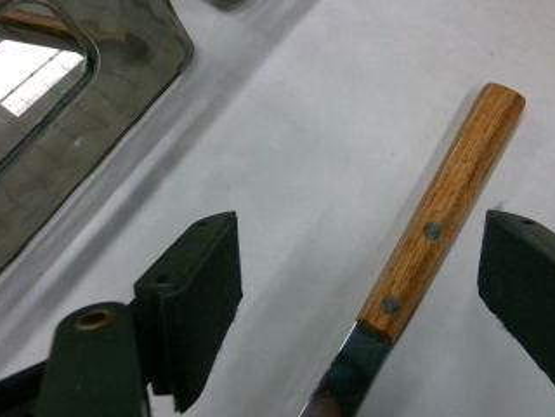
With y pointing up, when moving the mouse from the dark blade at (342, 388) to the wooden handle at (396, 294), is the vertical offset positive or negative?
positive

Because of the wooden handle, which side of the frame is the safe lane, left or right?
left

